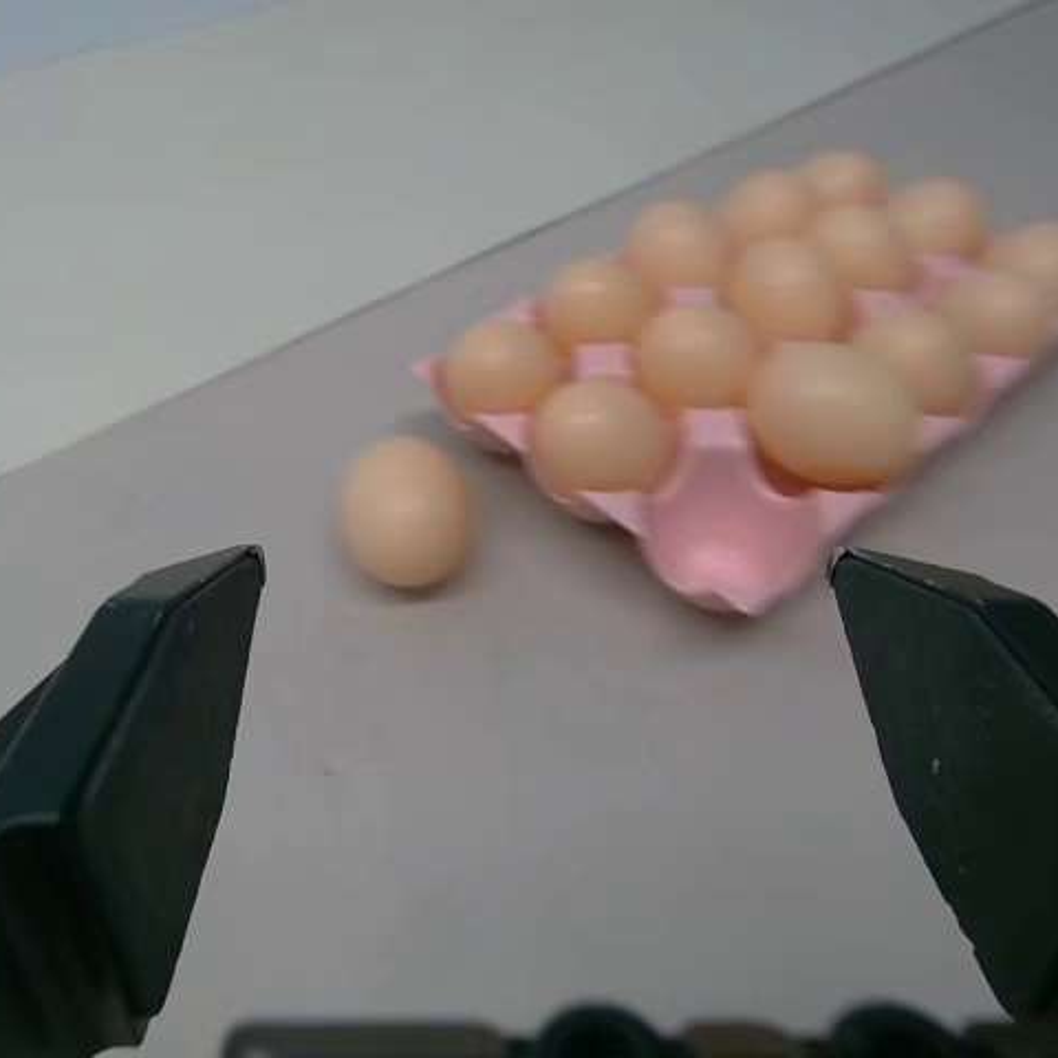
Q1. How wide must the gripper open to fit around the loose egg at pixel x=408, y=512 in centimetres? Leave out the unit.
A1. 3.8

